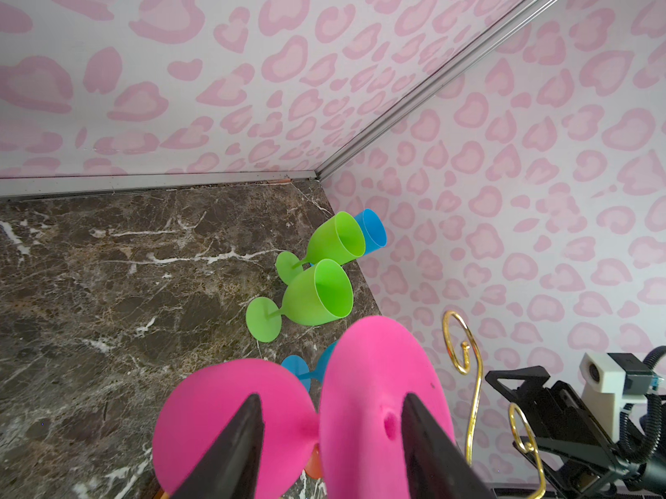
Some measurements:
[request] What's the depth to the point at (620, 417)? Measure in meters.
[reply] 0.303 m, roughly.
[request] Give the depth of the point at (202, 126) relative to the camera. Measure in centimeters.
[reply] Maybe 41.4 cm.
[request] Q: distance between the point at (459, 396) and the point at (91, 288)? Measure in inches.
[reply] About 35.6 in, straight-line.
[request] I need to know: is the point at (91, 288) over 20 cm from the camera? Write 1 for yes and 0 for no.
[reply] 1
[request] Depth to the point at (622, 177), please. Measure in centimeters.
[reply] That's 56.4 cm.
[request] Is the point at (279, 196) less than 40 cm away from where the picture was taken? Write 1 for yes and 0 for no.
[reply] 0
